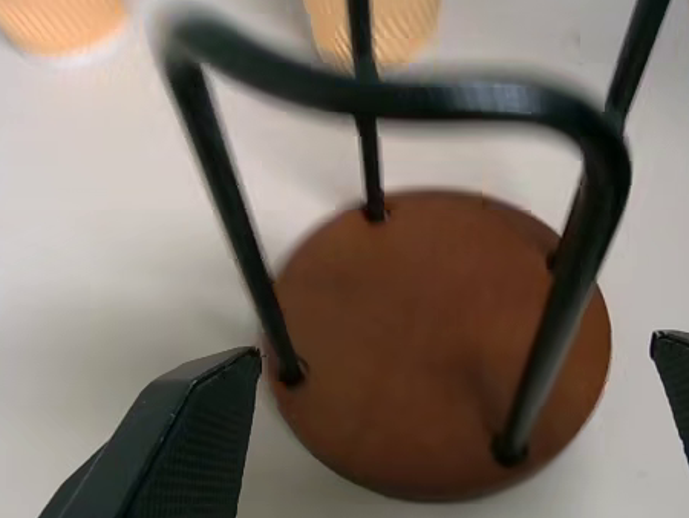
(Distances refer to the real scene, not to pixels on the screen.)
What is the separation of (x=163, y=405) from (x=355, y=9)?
0.113 meters

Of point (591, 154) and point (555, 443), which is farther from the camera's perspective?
point (555, 443)

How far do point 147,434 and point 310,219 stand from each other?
0.493 ft

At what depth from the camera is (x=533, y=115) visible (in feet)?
0.219

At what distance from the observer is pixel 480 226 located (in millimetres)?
205

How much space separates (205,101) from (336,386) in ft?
0.349

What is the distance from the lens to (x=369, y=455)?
16.3cm

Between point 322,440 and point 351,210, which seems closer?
point 322,440

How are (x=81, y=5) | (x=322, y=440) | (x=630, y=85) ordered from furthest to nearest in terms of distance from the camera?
(x=81, y=5), (x=322, y=440), (x=630, y=85)

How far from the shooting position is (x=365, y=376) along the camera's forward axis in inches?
6.96

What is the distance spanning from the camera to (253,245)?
0.398 ft

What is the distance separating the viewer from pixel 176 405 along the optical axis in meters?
0.075

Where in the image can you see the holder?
[437,347]

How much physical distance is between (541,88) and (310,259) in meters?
0.140

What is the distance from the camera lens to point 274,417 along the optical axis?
179mm

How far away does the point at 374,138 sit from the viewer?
18.7 centimetres

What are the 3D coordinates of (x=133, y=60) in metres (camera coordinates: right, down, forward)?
(-0.093, -0.088, 0.276)

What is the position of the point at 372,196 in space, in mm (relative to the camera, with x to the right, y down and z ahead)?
(9, -20, 199)
